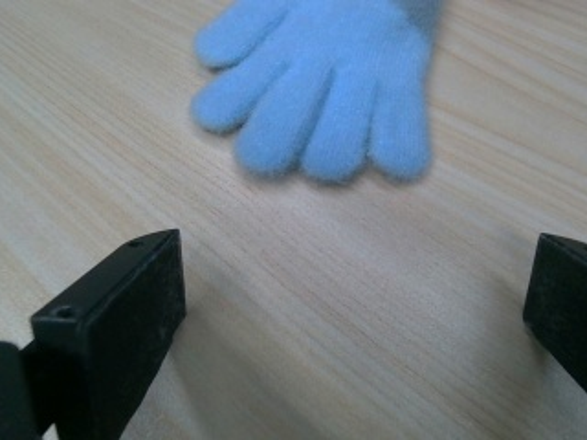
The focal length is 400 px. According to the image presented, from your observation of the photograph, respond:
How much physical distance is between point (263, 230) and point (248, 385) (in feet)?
0.132

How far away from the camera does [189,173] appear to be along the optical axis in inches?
4.79

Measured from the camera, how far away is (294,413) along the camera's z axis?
8.9 cm

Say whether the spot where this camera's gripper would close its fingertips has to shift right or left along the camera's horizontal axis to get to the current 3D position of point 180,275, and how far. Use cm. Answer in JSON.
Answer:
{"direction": "left", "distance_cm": 3.8}

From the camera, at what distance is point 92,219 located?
4.55 inches

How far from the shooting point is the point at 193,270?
10.7 centimetres

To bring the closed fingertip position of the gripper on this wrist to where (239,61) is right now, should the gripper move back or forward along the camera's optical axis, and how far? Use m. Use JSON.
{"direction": "forward", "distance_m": 0.031}

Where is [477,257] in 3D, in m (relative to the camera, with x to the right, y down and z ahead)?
(0.049, 0.010, 0.104)

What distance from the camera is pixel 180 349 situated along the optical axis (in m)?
0.097

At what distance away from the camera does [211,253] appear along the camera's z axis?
109 mm

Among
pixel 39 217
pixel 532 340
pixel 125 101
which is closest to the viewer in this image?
pixel 532 340

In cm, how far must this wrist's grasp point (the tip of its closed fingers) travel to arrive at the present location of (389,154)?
3.2

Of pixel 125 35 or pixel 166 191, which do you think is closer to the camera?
pixel 166 191

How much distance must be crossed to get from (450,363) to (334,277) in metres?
0.034

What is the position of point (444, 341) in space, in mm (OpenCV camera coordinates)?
(37, 29, 94)

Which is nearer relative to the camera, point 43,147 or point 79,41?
point 43,147

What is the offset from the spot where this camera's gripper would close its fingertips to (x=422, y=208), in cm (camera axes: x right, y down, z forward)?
(2.2, -1.0, 0.1)

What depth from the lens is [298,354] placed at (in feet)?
0.312

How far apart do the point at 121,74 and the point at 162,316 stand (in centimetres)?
10.3

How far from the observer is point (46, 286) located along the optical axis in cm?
10.7

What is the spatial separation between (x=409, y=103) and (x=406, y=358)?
8.2 cm

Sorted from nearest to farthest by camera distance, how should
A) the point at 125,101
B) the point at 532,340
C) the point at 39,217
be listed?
the point at 532,340 < the point at 39,217 < the point at 125,101

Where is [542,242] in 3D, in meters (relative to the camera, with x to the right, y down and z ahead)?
(0.050, 0.005, 0.076)

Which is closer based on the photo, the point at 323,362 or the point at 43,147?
the point at 323,362

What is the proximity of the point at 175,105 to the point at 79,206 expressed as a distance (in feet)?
0.146

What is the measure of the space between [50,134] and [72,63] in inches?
1.32

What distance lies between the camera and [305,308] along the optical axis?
0.100 metres
